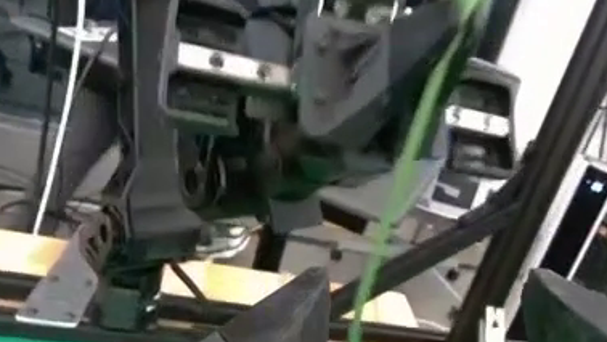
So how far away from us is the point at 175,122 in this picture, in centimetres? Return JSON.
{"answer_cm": 22.8}

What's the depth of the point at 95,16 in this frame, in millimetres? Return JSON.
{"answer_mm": 931}

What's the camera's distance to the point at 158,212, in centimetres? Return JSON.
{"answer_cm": 46.4}

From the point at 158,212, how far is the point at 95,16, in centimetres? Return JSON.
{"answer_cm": 59.0}

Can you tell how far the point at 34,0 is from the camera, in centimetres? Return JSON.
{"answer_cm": 325.3}

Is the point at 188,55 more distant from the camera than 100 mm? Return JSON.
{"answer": true}

